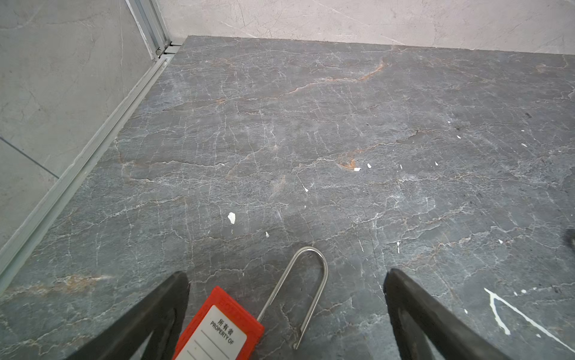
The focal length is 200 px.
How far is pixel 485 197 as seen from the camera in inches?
7.54

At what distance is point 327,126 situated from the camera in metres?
0.24

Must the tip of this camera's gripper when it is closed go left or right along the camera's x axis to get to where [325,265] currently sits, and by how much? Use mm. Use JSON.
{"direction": "right", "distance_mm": 30}

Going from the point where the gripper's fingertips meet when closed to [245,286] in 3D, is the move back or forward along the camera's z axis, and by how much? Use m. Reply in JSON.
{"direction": "forward", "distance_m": 0.052}

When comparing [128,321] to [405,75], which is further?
[405,75]

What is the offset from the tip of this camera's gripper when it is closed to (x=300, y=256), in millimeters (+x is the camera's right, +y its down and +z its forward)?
(12, 12, 64)

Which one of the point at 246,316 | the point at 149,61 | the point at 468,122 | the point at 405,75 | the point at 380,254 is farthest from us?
the point at 149,61

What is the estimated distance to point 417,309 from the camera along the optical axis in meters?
0.07

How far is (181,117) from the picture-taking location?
0.806 ft

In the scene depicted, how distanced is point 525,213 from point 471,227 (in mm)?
58

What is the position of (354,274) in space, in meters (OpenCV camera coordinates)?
(0.051, 0.073, 0.152)

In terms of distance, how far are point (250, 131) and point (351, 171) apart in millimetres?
121

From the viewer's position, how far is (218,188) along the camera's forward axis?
0.629 feet

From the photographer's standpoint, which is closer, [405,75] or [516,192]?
[516,192]

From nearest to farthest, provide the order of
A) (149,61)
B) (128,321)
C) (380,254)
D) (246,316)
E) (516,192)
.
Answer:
1. (128,321)
2. (246,316)
3. (380,254)
4. (516,192)
5. (149,61)

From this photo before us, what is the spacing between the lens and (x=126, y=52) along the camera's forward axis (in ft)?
1.09

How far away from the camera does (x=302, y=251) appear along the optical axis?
160mm

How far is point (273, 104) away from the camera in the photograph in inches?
10.36

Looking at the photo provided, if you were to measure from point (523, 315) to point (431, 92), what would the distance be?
0.816 ft

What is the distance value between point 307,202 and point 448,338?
5.11 inches

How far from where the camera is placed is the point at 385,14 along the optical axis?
35.2 centimetres

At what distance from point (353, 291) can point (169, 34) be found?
48.8 cm

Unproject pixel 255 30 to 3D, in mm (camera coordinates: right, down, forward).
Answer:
(-59, -243, 375)

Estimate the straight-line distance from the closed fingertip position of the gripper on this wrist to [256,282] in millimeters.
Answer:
63

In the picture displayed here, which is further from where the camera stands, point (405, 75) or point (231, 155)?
point (405, 75)

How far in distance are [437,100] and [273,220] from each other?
274mm

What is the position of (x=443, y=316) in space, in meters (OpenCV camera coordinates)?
(0.051, 0.044, 0.066)
